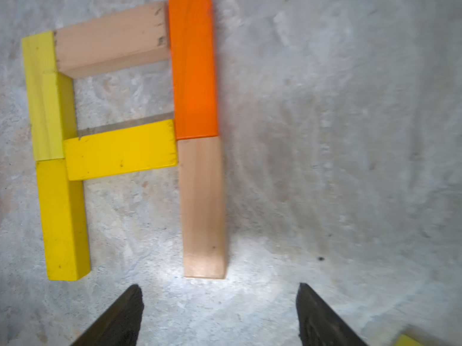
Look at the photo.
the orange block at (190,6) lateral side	left
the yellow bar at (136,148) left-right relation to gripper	left
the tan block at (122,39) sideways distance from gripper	left: 0.07 metres
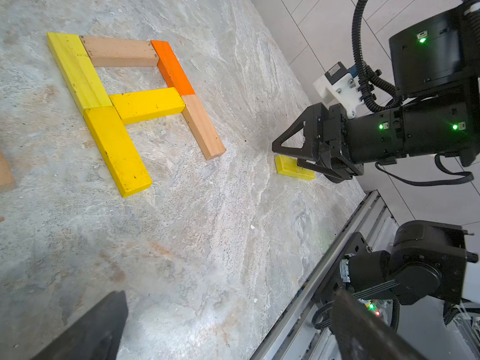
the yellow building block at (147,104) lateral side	left
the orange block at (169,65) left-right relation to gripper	left
